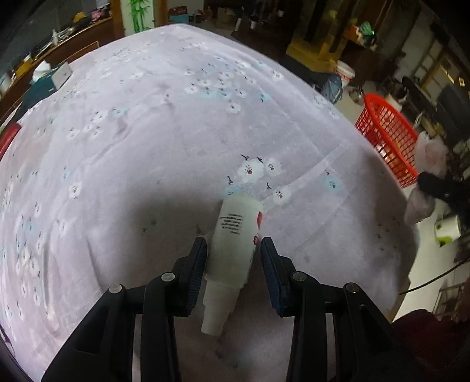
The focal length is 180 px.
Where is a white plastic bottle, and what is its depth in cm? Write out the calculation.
Pixel: (234, 241)
Opposite edges: (207, 259), (249, 270)
Size in pixels = sqrt((249 - 207)**2 + (270 - 259)**2) = 43 px
True size ~ 2.6 cm
Depth = focal length * true size / size in pixels = 180 * 2.6 / 43 = 10.9 cm
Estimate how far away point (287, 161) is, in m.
0.172
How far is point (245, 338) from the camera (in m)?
0.103
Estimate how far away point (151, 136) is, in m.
0.170
